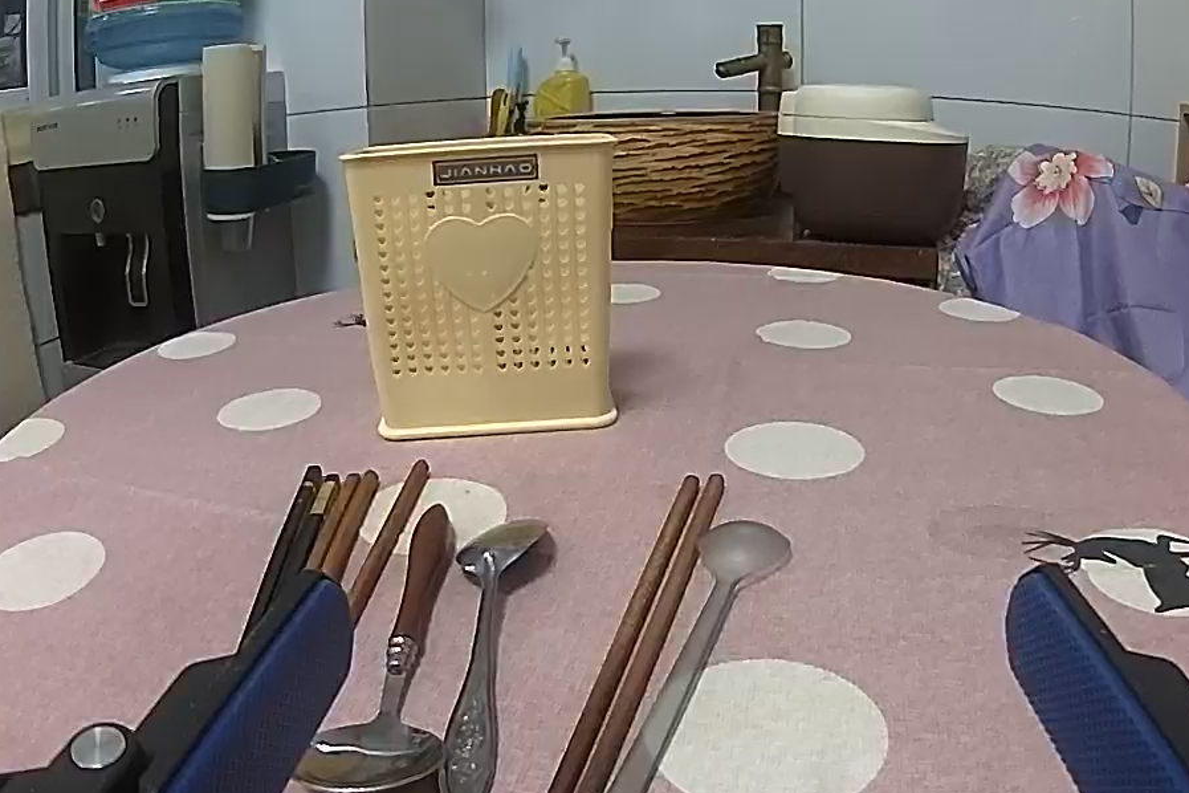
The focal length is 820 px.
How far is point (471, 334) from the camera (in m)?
0.42
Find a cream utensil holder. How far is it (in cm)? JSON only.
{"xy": [480, 243], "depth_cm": 40.4}
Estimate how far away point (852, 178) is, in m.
0.92
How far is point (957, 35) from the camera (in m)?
1.28
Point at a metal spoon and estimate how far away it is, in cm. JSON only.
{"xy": [473, 733], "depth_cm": 21.9}
